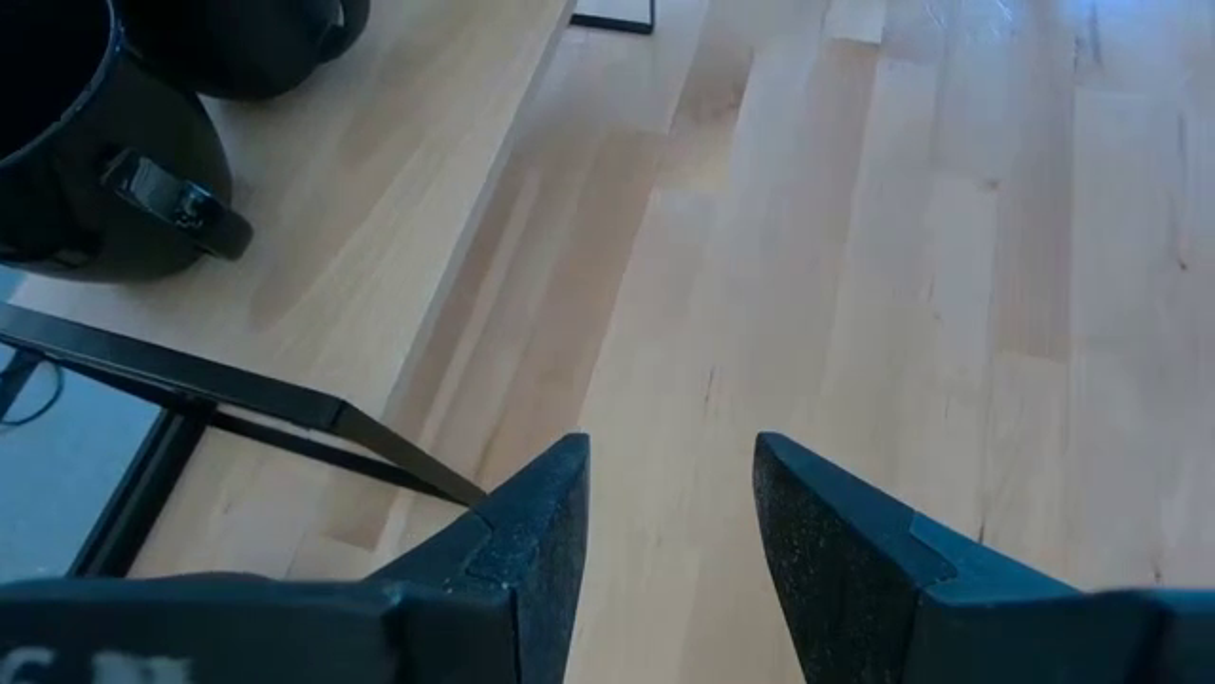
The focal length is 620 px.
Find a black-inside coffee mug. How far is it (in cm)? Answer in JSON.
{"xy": [116, 177], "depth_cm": 21.1}
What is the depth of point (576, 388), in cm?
39.6
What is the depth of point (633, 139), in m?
0.47
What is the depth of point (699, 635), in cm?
33.5
